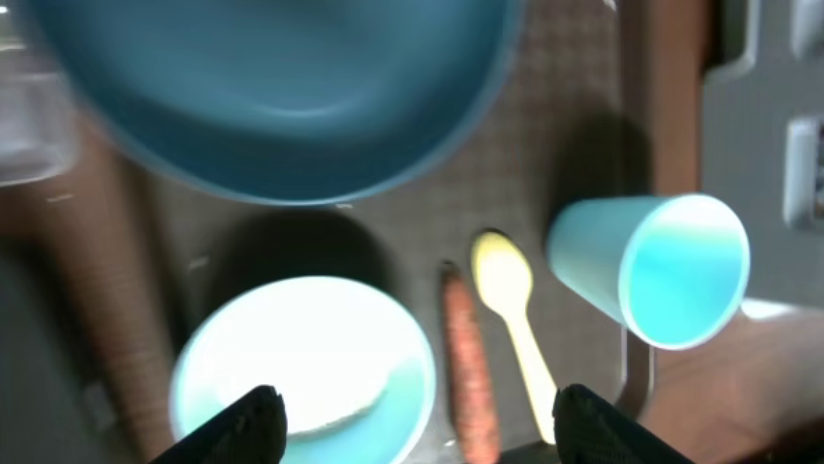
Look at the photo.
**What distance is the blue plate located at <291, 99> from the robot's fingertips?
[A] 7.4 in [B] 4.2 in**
A

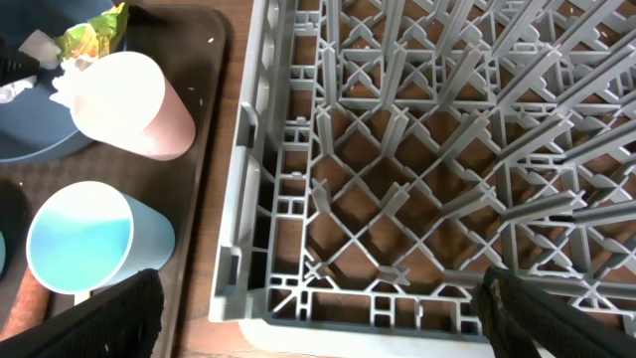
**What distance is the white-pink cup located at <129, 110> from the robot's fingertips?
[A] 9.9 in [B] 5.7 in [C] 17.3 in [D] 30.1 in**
A

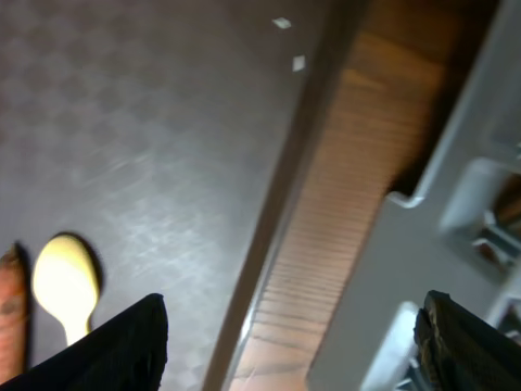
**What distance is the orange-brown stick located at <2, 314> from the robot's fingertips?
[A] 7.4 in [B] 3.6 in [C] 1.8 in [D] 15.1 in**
A

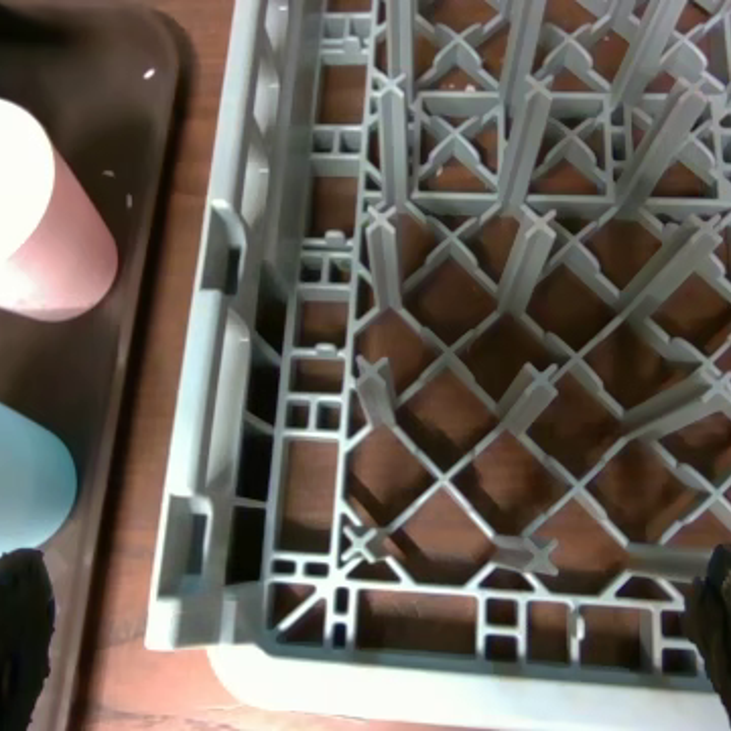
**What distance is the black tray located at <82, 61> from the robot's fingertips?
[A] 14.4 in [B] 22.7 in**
A

